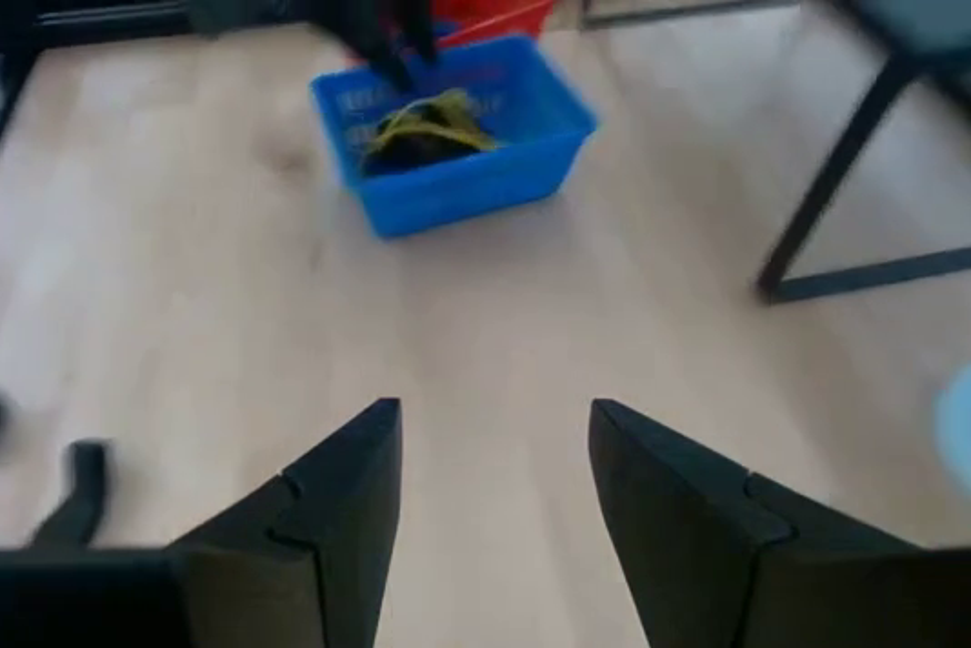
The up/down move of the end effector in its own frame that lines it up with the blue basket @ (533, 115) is 4.8 centimetres up.
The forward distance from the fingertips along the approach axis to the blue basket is 33.9 centimetres.
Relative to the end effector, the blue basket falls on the right.
